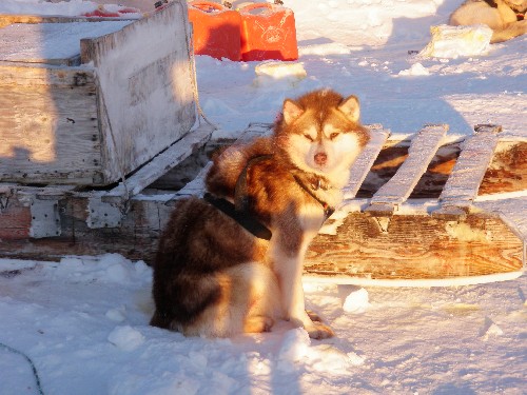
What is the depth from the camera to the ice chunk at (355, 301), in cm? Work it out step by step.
Opposite edges: (342, 304), (369, 304)
Physical span parallel to the image plane ≈ 14.0 cm
Span in the image = 369 - 342 = 27 px
Focal length ≈ 820 px
Distance from the camera = focal length * physical span / span in the image = 820 * 14.0 / 27 = 425.2 cm
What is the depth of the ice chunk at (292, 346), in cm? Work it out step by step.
Opposite edges: (294, 328), (294, 362)
Physical span parallel to the image plane ≈ 14.4 cm
Span in the image = 362 - 328 = 34 px
Distance from the camera = focal length * physical span / span in the image = 820 * 14.4 / 34 = 347.3 cm
